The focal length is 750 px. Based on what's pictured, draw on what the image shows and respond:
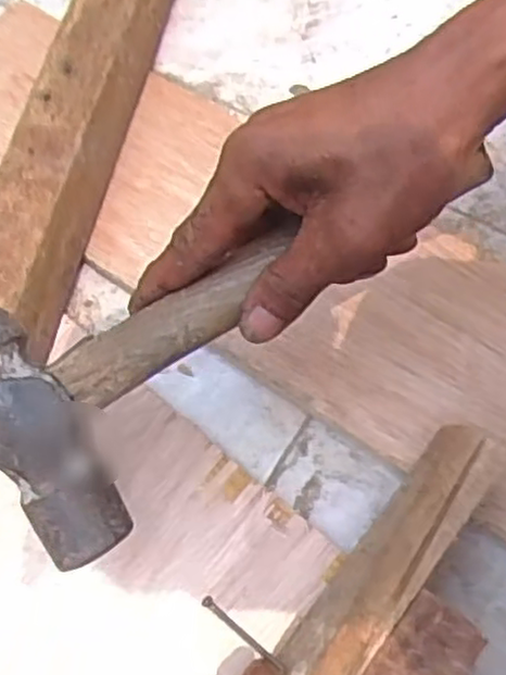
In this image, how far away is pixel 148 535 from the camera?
40.9 cm

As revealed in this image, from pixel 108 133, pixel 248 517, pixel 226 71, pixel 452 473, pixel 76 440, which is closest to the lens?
pixel 76 440

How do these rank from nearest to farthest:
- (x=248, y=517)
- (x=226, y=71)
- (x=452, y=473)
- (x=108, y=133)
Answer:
(x=452, y=473)
(x=248, y=517)
(x=108, y=133)
(x=226, y=71)

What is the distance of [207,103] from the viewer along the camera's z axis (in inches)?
20.80

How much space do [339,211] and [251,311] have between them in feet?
0.198

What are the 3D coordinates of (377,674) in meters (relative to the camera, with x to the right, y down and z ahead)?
(0.053, 0.144, 0.329)

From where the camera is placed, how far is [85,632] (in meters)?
0.392

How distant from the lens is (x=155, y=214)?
1.573 feet

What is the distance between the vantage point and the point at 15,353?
319 millimetres

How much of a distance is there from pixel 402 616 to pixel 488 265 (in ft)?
0.757

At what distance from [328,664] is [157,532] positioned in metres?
0.119

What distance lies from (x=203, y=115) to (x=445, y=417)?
262 mm

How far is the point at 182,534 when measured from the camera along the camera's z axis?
1.346ft

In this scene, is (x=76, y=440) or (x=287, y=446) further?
(x=287, y=446)

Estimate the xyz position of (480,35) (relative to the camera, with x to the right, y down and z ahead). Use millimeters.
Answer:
(81, -108, 268)

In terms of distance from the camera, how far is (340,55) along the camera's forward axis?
0.548m

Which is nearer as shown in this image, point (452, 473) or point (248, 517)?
point (452, 473)

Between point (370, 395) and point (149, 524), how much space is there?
0.472ft

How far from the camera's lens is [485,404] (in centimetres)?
43.7

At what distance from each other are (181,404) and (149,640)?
12.9 cm

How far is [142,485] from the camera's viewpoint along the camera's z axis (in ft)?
1.374

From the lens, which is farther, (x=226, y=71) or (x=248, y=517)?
(x=226, y=71)

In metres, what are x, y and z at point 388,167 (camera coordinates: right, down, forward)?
(0.049, -0.062, 0.272)
